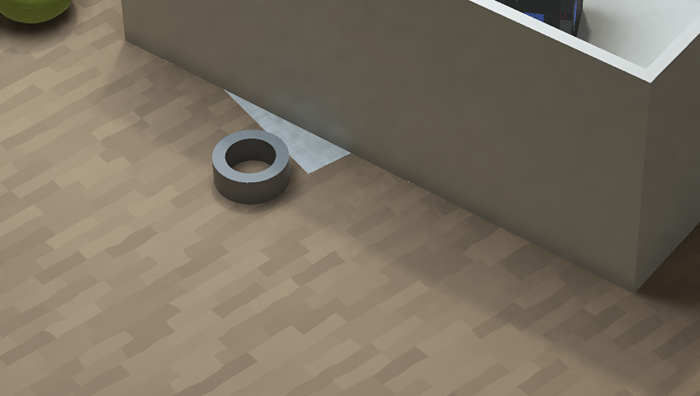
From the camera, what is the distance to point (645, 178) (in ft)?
5.112

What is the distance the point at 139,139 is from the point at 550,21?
275 millimetres

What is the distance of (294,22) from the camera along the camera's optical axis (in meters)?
1.671

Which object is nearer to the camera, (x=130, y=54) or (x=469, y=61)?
(x=469, y=61)

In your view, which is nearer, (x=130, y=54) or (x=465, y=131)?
(x=465, y=131)

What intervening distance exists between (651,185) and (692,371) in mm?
112

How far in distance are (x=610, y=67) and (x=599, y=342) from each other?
17.7cm

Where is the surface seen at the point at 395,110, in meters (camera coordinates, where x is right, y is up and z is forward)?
(0.028, 0.054, 1.660)

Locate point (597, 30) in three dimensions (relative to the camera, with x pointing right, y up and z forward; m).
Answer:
(0.164, 0.112, 1.791)

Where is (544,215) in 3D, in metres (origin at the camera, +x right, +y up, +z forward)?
(0.118, -0.011, 1.630)

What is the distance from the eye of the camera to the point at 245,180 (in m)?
1.671

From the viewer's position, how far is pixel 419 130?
1657 millimetres

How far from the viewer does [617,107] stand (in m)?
1.532

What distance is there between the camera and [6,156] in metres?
1.718

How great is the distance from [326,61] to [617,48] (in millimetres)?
218

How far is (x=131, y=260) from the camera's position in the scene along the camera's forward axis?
5.412ft

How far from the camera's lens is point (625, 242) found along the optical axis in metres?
1.597

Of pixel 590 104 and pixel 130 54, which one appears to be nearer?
pixel 590 104

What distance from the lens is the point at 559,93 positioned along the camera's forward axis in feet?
5.104

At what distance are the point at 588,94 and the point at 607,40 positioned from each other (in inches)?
9.79

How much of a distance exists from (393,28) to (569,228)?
160mm
